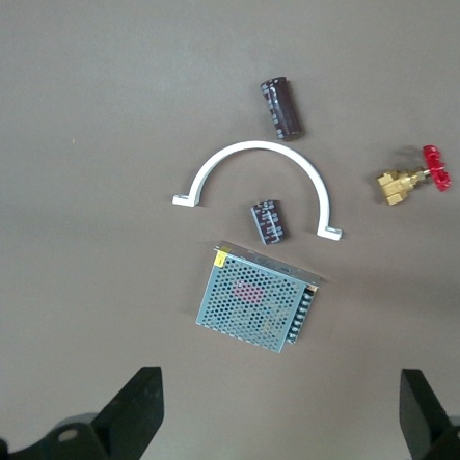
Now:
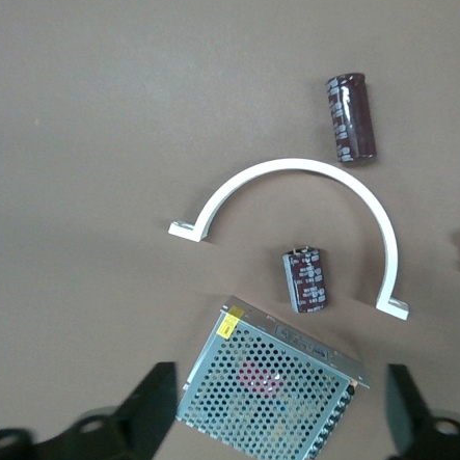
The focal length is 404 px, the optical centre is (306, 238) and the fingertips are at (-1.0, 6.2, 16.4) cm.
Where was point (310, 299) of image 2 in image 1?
[272, 234]
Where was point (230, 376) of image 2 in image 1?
[227, 291]
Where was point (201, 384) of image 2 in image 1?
[210, 299]
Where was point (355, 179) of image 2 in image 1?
[291, 149]
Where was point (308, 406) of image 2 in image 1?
[284, 308]
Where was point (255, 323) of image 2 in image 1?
[239, 255]
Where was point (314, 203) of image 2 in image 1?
[267, 169]
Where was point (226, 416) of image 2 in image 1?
[232, 322]
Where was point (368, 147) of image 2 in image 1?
[294, 127]
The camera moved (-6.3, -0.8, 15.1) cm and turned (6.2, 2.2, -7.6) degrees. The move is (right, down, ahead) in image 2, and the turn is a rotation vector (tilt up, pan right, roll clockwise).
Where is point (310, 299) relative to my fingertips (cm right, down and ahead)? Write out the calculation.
Match in image 1: (272, 234)
Lens distortion: small
With the camera's turn undone = (272, 234) rotated by (-6.2, -2.2, 7.6) degrees = (254, 272)
Shift in x = 254 - 310 = -56 px
Pixels from centre = 254 - 306 = -52 px
Depth = (focal length × move right - pixels from centre × move ahead) / shift = (404 × (-6.3) - (-52) × 15.1) / (-56) = (-2545.2 - (-785.2)) / (-56) = -1760 / (-56) = 31.4 cm
Right of the camera = (x - centre x) × depth / focal length = (310 - 306) × 31.4 / 404 = 0.3 cm
Down from the camera = (y - centre y) × depth / focal length = (299 - 238) × 31.4 / 404 = 4.7 cm
From the fingertips = (right, down, depth) - fingertips = (0.3, 4.7, 31.4) - (-1.0, 6.2, 16.4) = (1.3, -1.5, 15.0) cm
Between the fingers? no
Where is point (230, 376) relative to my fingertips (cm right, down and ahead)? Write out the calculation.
Match in image 1: (227, 291)
Lens distortion: small
With the camera's turn undone = (227, 291) rotated by (-6.2, -2.2, 7.6) degrees = (200, 324)
Shift in y = 324 - 376 = -52 px
Pixels from centre = 324 - 238 = 86 px
Depth = (focal length × move down - pixels from centre × move ahead) / shift = (404 × (-0.8) - 86 × 15.1) / (-52) = (-323.2 - 1298.6) / (-52) = -1621.8 / (-52) = 31.2 cm
Right of the camera = (x - centre x) × depth / focal length = (230 - 306) × 31.2 / 404 = -5.9 cm
Down from the camera = (y - centre y) × depth / focal length = (376 - 238) × 31.2 / 404 = 10.7 cm
From the fingertips = (right, down, depth) - fingertips = (-5.9, 10.7, 31.2) - (-1.0, 6.2, 16.4) = (-4.9, 4.5, 14.8) cm
Between the fingers? no
